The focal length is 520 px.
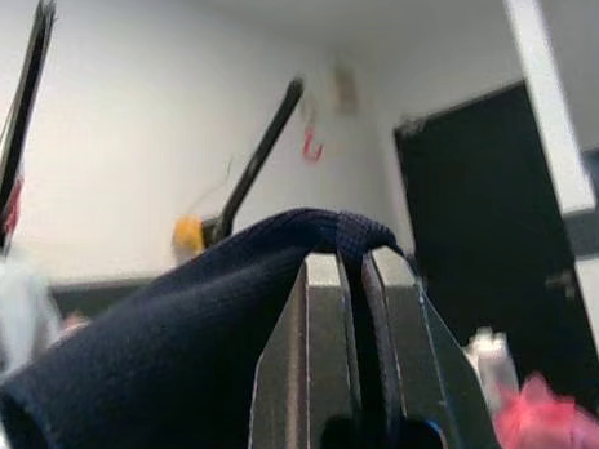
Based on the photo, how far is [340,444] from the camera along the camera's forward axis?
0.219ft

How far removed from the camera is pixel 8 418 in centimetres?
9.9

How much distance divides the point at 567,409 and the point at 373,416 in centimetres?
81.2

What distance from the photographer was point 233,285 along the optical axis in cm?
10.8

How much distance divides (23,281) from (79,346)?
37.60 inches

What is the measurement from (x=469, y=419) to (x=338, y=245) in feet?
0.154

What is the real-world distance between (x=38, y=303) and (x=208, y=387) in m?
0.970

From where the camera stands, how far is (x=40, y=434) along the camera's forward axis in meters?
0.099

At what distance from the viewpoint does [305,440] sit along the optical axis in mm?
63

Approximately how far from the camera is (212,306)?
0.343 ft

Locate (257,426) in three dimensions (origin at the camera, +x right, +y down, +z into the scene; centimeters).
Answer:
(-0.5, 2.5, 6.6)

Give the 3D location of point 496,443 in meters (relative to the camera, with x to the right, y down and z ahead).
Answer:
(0.024, 0.026, 0.065)

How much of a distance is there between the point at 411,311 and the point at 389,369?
0.012 metres

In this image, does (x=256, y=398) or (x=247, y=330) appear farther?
(x=247, y=330)

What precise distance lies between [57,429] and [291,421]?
4.7 cm

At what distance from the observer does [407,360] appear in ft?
0.235

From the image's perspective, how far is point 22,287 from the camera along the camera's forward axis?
927 millimetres

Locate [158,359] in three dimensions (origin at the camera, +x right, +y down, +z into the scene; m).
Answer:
(-0.026, 0.024, 0.096)

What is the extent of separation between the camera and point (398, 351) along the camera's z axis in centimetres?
7.3
